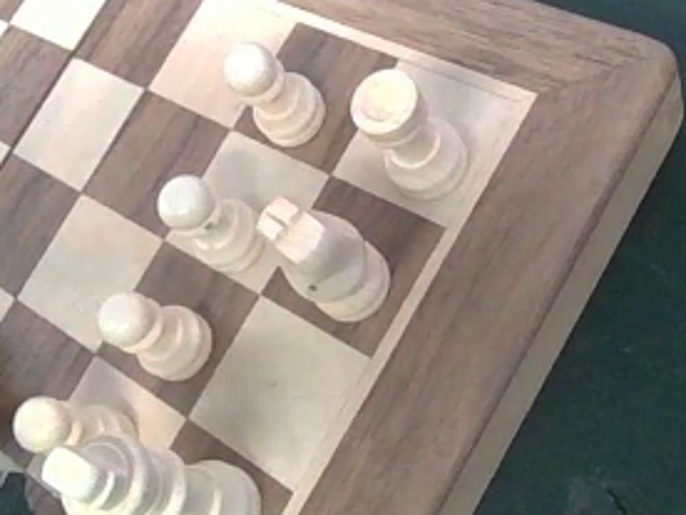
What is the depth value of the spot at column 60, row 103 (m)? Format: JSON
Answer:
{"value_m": 0.251}
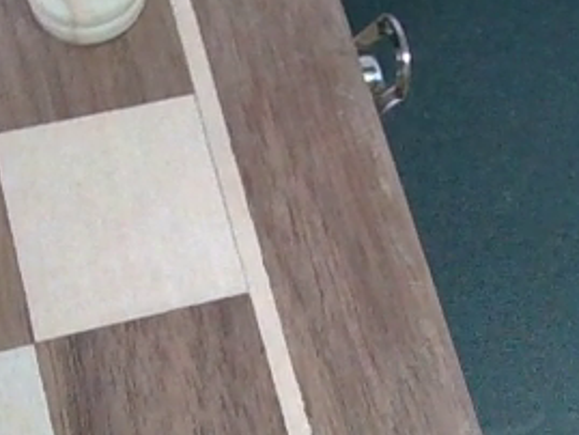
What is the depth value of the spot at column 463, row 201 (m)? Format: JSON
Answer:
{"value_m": 0.152}
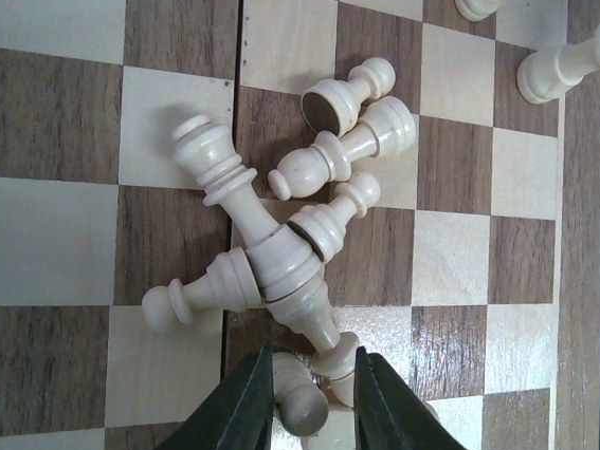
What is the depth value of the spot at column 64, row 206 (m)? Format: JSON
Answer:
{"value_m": 0.103}
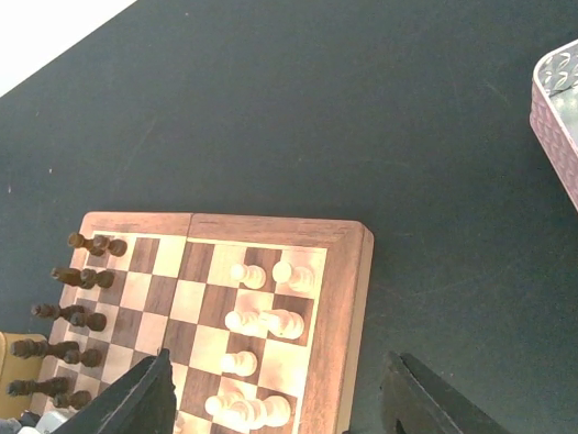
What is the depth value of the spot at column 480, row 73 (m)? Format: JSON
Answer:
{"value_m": 0.300}
